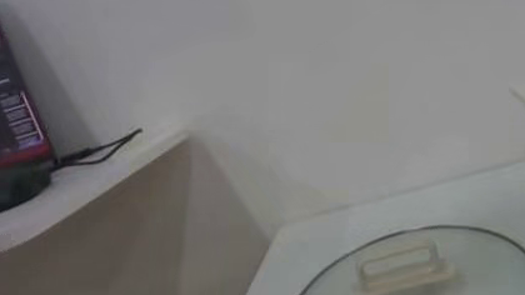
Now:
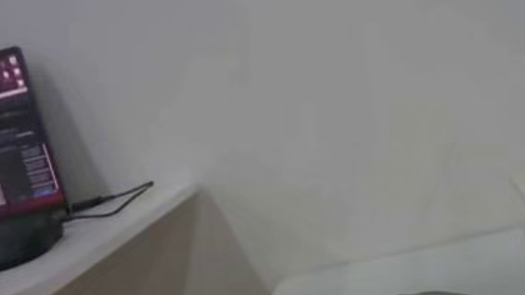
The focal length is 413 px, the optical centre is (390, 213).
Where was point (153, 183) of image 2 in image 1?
[141, 130]
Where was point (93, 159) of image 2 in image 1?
[77, 108]
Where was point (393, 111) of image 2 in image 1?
[386, 42]
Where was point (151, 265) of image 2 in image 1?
[148, 217]
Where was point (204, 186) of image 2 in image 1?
[195, 132]
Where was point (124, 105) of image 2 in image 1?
[103, 48]
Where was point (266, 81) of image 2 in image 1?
[251, 15]
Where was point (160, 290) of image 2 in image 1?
[159, 242]
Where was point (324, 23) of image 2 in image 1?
out of view
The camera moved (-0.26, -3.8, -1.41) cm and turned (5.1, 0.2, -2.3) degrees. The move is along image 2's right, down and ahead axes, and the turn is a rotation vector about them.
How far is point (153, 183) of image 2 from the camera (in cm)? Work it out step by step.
In image 1: (141, 130)
Lens distortion: small
Corrected for the turn = (141, 130) rotated by (-5.1, -0.2, 2.3) degrees = (145, 158)
Shift in y = 158 - 183 = -25 px
Pixels from centre = 158 - 213 = -55 px
Depth = (focal length × move down - pixels from centre × move ahead) / shift = (413 × (-3.8) - (-55) × (-1.41)) / (-25) = (-1569.4 - 77.55) / (-25) = -1646.95 / (-25) = 65.9 cm
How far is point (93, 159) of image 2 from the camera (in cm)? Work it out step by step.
In image 1: (77, 108)
Lens distortion: too large to triangulate
Depth by eye ≈ 65.4 cm
